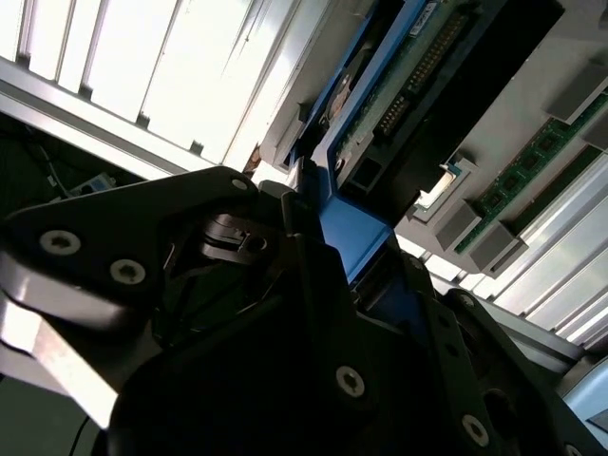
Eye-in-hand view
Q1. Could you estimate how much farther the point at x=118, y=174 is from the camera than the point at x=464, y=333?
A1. about 104.7 cm

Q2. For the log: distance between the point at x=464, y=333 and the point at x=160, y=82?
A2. about 23.3 cm

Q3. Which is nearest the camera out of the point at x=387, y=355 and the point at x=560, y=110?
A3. the point at x=387, y=355

